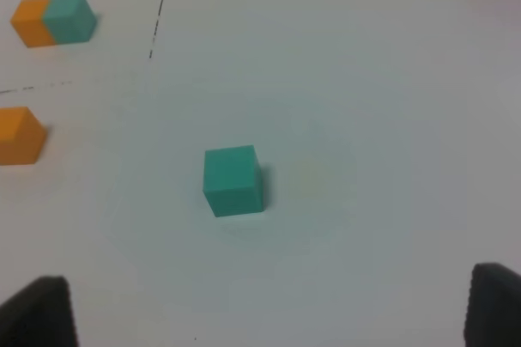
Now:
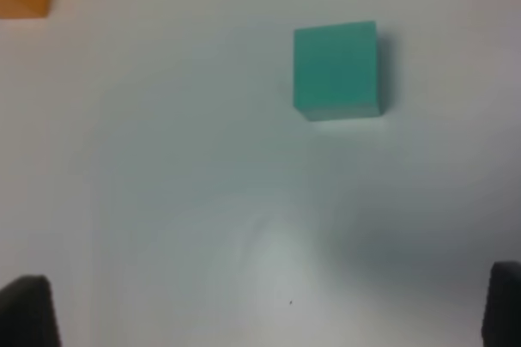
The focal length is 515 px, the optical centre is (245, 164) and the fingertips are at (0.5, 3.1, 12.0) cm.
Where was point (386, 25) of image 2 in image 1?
[265, 161]
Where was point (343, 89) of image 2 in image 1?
[234, 180]
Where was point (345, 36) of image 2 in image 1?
[236, 153]
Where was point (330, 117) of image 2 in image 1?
[228, 209]
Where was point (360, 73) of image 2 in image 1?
[245, 171]
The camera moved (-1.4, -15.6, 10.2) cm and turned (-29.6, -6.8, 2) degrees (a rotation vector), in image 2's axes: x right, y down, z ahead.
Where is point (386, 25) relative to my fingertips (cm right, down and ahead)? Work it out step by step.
Same point in image 1: (265, 161)
Lens distortion: small
With the camera's turn undone = (265, 161) rotated by (29.6, 6.8, -2) degrees = (331, -137)
Disparity in y = -137 - 25 = -162 px
Pixels from centre = -137 - 164 = -301 px
Depth = (focal length × move down - pixels from centre × move ahead) / disparity = (515 × (-15.6) - (-301) × 10.2) / (-162) = (-8034 - (-3070.2)) / (-162) = -4963.8 / (-162) = 30.6 cm
Right of the camera = (x - centre x) × depth / focal length = (386 - 245) × 30.6 / 515 = 8.4 cm
Down from the camera = (y - centre y) × depth / focal length = (25 - 164) × 30.6 / 515 = -8.3 cm
Offset = (right, down, depth) - fingertips = (8.4, -8.3, 30.6) - (0.5, 3.1, 12.0) = (7.9, -11.4, 18.6) cm
Is that point where the fingertips would close? no
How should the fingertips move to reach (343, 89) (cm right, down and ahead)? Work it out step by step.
Same point in image 1: (234, 180)
Lens distortion: small
With the camera's turn undone = (234, 180) rotated by (29.6, 6.8, -2) degrees = (295, -109)
Disparity in y = -109 - 89 = -198 px
Pixels from centre = -109 - 164 = -273 px
Depth = (focal length × move down - pixels from centre × move ahead) / disparity = (515 × (-15.6) - (-273) × 10.2) / (-198) = (-8034 - (-2784.6)) / (-198) = -5249.4 / (-198) = 26.5 cm
Right of the camera = (x - centre x) × depth / focal length = (343 - 245) × 26.5 / 515 = 5.0 cm
Down from the camera = (y - centre y) × depth / focal length = (89 - 164) × 26.5 / 515 = -3.9 cm
Offset = (right, down, depth) - fingertips = (5.0, -3.9, 26.5) - (0.5, 3.1, 12.0) = (4.5, -7.0, 14.5) cm
Is that point where the fingertips would close? no
